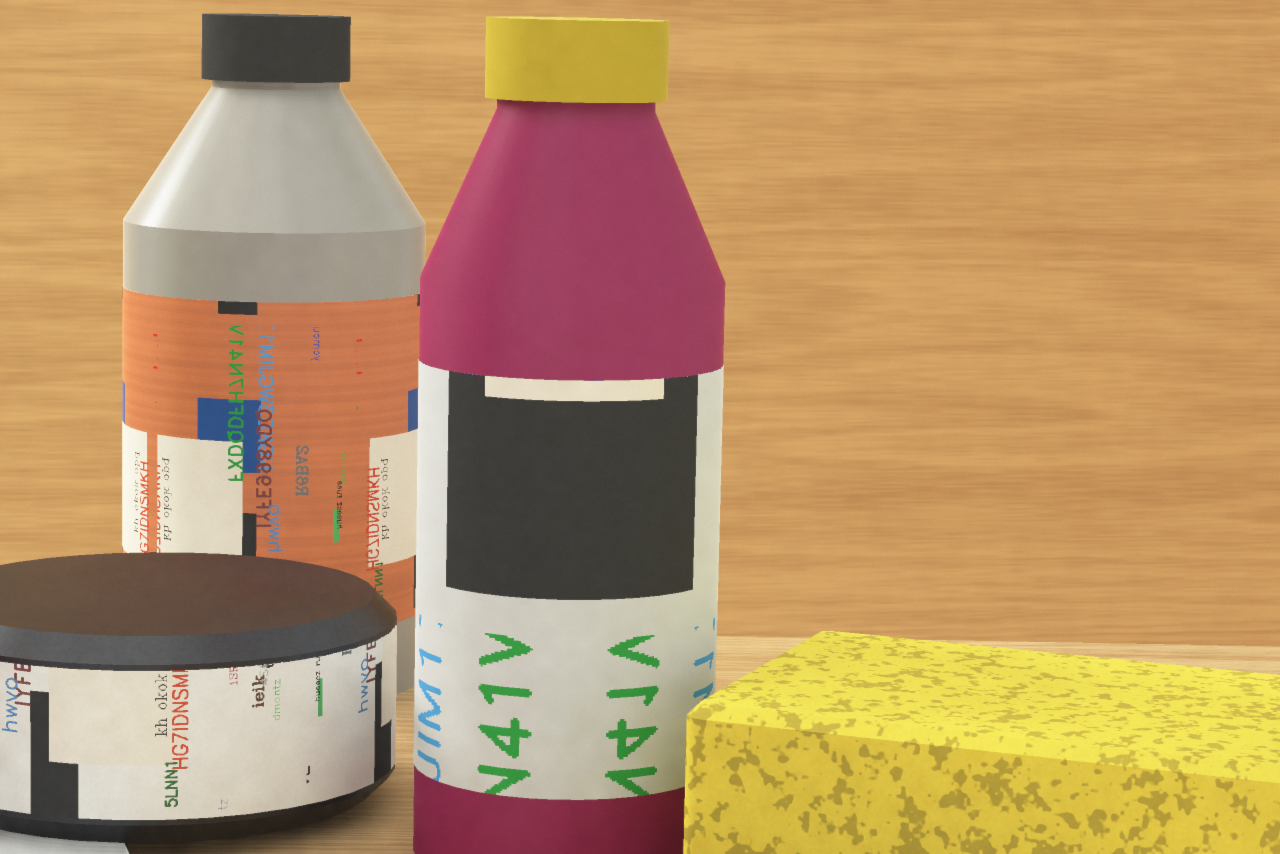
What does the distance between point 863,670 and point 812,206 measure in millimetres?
2452

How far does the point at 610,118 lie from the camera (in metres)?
0.52

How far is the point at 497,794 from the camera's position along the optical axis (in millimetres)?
521

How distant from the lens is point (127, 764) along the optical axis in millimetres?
529

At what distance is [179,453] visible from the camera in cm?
63.9

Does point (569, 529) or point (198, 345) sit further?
point (198, 345)

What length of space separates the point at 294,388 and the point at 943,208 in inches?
93.62

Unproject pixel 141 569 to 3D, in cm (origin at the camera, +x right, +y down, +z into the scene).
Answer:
(-9.1, 2.6, 58.9)

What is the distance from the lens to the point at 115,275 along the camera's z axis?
112.11 inches

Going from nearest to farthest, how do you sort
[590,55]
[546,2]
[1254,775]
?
[1254,775], [590,55], [546,2]

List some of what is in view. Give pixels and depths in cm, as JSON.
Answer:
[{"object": "can", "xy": [190, 695], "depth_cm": 52.9}]

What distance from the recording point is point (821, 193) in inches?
116.34

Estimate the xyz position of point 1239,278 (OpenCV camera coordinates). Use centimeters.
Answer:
(56.5, -14.0, 304.1)

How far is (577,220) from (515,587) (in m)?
0.06

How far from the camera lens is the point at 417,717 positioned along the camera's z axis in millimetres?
535

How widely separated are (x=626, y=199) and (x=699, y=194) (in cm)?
242.8

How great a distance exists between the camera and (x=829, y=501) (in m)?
3.00

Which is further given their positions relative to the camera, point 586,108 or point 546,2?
point 546,2
